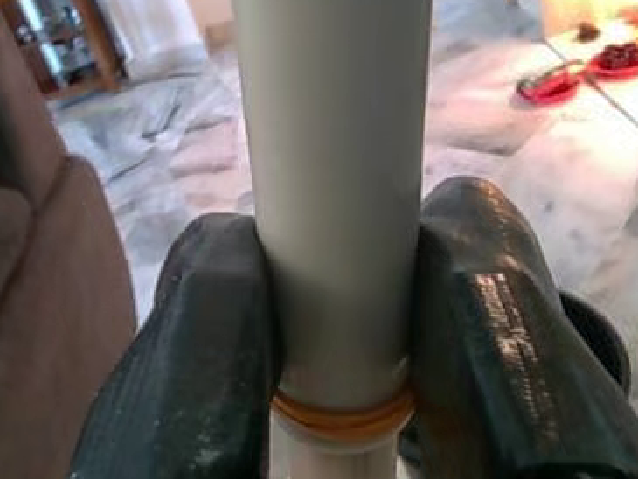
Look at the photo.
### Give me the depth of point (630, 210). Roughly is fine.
about 1406 mm

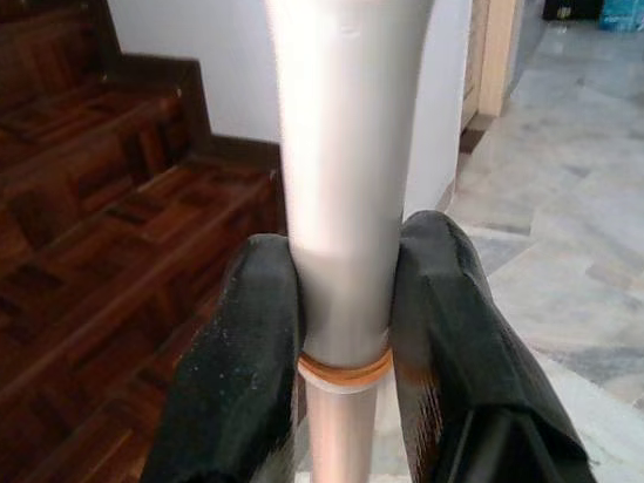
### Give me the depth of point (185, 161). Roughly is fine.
about 1053 mm

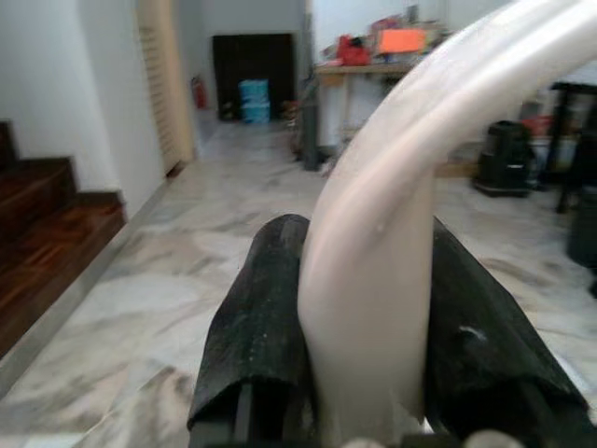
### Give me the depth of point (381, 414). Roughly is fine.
about 63 mm

